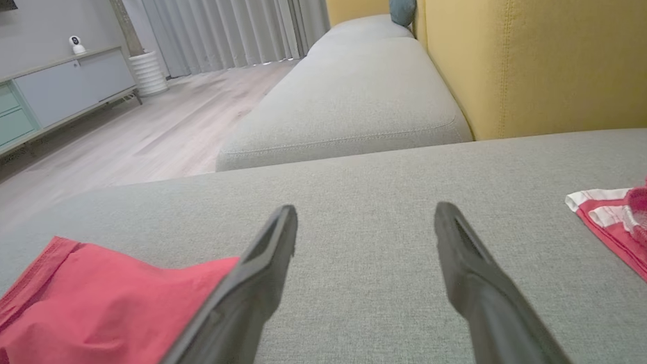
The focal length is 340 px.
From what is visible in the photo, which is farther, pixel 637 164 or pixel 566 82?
pixel 566 82

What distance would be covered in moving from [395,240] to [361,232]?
3.7cm

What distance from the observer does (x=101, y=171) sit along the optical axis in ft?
6.020

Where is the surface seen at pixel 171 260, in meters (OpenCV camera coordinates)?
(-0.157, 0.082, 0.373)

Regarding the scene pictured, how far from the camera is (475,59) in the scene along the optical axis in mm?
630

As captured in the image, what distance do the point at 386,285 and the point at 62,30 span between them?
3.547 metres

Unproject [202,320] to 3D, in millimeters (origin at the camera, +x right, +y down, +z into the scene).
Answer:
(-24, 28, 70)

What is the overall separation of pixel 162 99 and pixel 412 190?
3224 mm

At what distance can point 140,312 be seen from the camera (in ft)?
0.828

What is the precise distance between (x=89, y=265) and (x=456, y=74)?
0.804m

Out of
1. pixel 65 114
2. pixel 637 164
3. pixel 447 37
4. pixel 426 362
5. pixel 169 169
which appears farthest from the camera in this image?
pixel 65 114

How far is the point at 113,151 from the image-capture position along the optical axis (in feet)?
6.868

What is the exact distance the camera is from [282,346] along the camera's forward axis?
255mm

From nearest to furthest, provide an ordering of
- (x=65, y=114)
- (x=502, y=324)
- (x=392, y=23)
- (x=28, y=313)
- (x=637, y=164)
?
(x=502, y=324)
(x=28, y=313)
(x=637, y=164)
(x=392, y=23)
(x=65, y=114)

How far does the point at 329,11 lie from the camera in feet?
9.036

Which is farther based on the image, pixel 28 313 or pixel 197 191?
pixel 197 191

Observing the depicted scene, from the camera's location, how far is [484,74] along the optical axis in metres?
0.595

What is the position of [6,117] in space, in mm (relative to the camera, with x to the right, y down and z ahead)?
(-1797, -365, 2079)

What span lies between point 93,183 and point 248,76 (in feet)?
6.428

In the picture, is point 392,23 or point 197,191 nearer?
point 197,191

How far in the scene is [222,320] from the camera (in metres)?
0.070

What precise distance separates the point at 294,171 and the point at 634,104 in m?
0.568

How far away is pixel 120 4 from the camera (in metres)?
3.161
